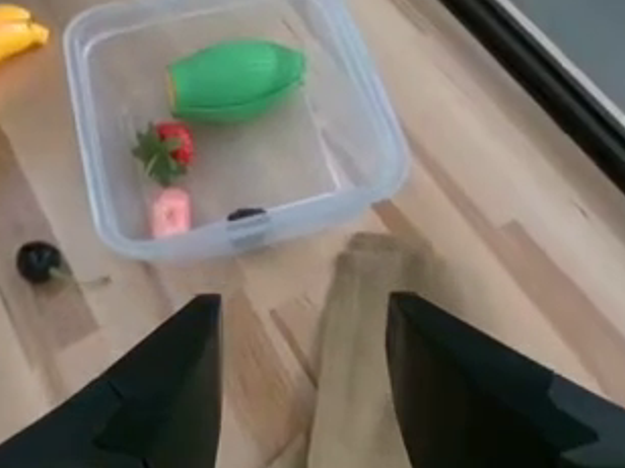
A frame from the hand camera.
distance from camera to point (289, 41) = 46.2 cm
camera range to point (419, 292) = 38.8 cm
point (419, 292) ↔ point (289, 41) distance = 20.1 cm
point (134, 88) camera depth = 43.7 cm
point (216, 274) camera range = 38.9 cm
